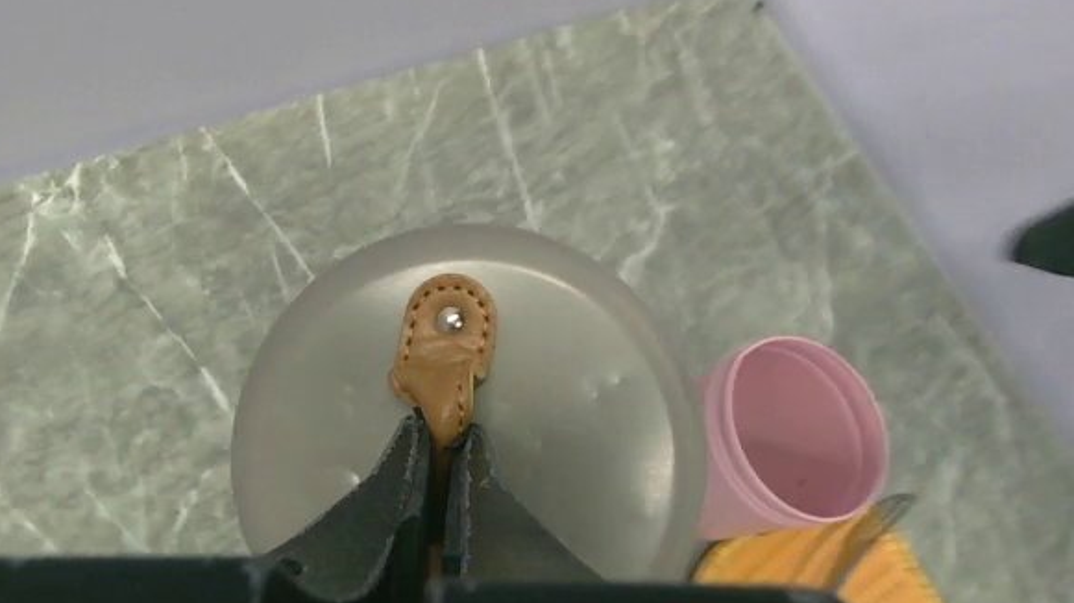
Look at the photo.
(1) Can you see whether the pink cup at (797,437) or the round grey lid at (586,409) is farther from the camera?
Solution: the pink cup
